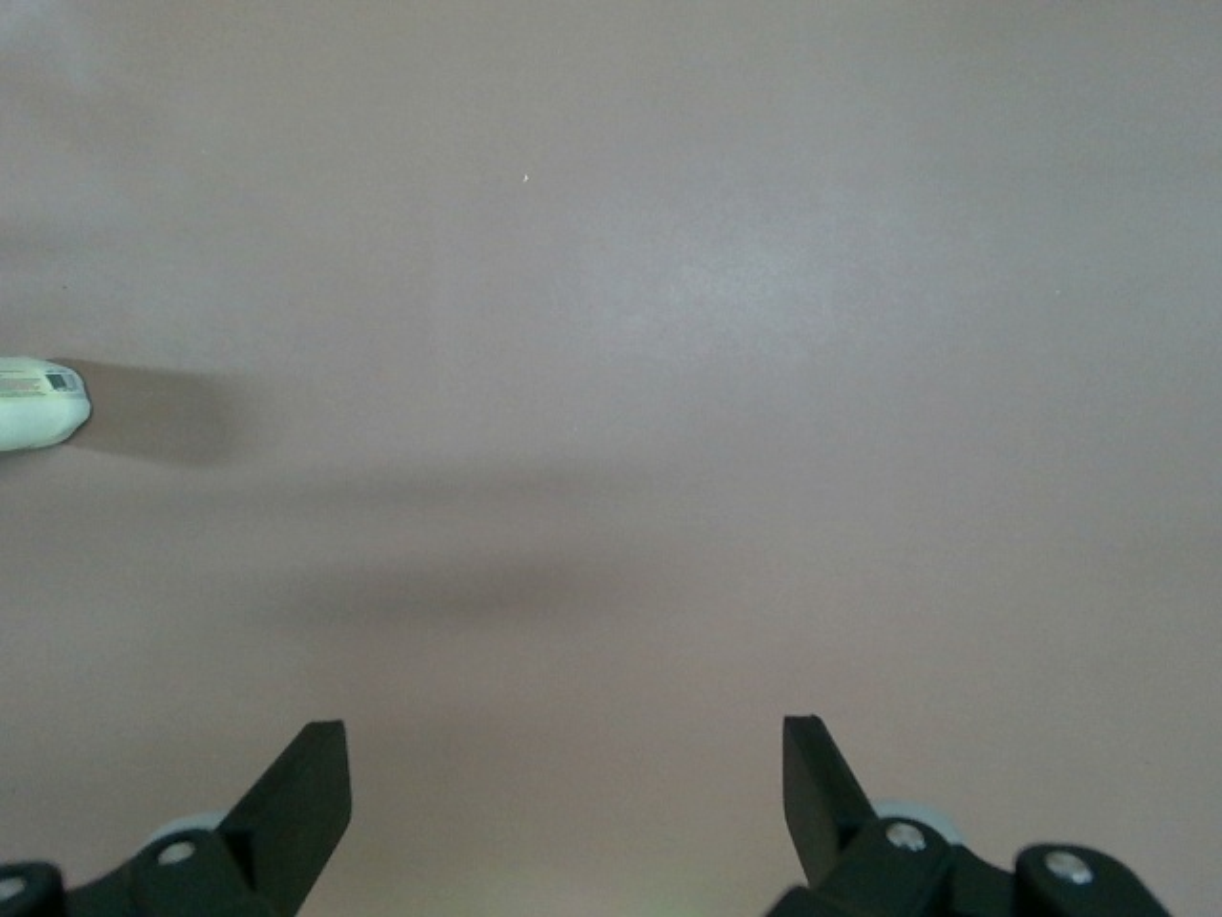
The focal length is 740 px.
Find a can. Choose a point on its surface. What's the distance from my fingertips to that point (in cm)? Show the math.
Where the fingertips would meet: at (567, 730), depth ~ 16.4 cm
Can: at (39, 405), depth ~ 56.5 cm
Forward = object depth - fingertip depth = 56.5 - 16.4 = 40.1 cm
Right of the fingertips ~ -43.4 cm
Down from the fingertips ~ -10.3 cm
Distance = sqrt(forward**2 + right**2 + down**2) = sqrt(40.1**2 + (-43.4)**2 + (-10.3)**2) = 60.0 cm
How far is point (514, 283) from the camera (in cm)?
61.6
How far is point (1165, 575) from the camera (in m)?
0.65
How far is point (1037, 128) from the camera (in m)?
0.60
